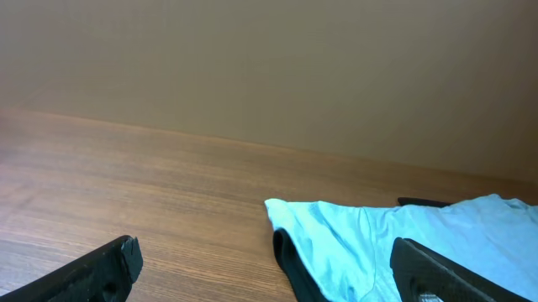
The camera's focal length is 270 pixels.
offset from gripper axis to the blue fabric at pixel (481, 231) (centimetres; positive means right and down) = (+30.6, +19.5)
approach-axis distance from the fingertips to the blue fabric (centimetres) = 23.4
